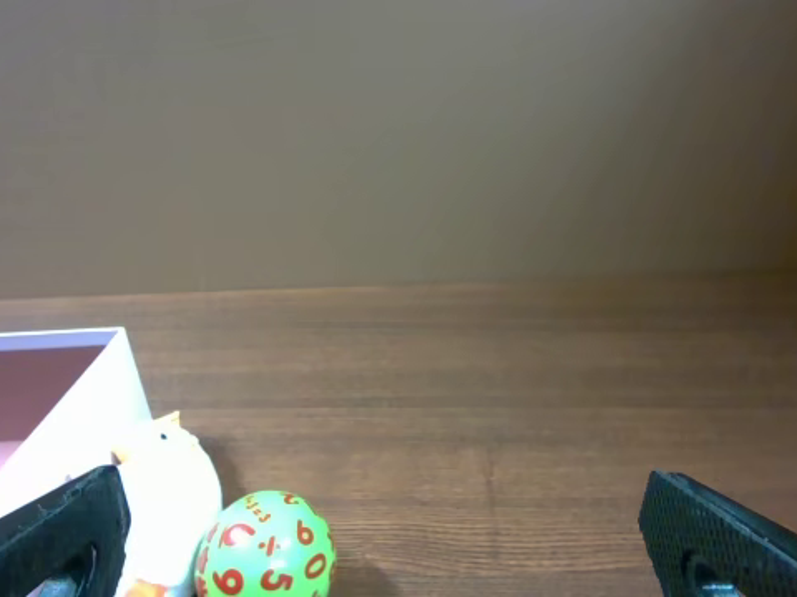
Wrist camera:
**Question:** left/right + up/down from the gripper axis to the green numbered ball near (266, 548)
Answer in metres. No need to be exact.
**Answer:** left by 0.06 metres, down by 0.13 metres

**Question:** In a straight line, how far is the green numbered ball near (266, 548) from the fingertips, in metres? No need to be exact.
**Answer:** 0.17 metres

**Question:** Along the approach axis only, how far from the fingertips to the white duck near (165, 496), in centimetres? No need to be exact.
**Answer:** 13 centimetres

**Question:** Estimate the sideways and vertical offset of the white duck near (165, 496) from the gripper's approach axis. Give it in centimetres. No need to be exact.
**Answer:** left by 12 centimetres, down by 13 centimetres

